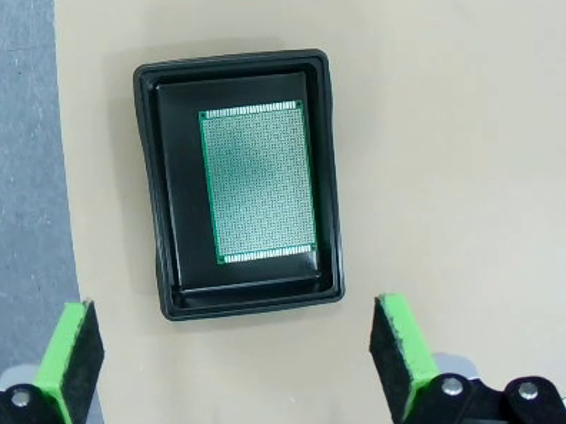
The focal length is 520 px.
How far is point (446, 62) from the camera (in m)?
0.403
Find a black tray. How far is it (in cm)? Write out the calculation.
Pixel: (176, 93)
Endpoints: (228, 56), (257, 312)
Apparent size = √((257 - 228)² + (312 - 56)²) = 258 px
Physical size ≈ 19.0 cm
Depth = focal length · physical size / apparent size = 520 · 19.0 / 258 = 38.3 cm
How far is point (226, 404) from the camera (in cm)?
41.0
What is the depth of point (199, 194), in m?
0.392
